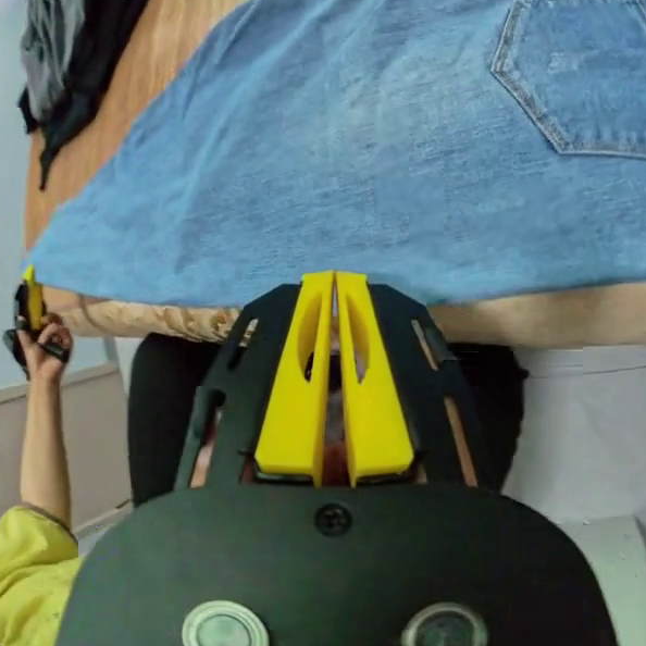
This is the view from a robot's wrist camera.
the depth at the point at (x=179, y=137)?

Roughly 0.273 meters.

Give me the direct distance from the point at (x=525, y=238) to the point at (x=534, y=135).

Roughly 0.062 meters.

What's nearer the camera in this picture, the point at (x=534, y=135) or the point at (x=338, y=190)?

The point at (x=534, y=135).

